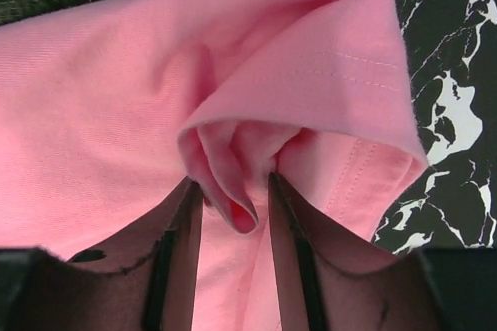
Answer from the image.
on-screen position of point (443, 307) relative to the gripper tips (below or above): below
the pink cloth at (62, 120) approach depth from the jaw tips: 0.9 cm
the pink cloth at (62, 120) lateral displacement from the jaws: left by 6.0 cm
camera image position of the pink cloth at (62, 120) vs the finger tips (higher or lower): higher
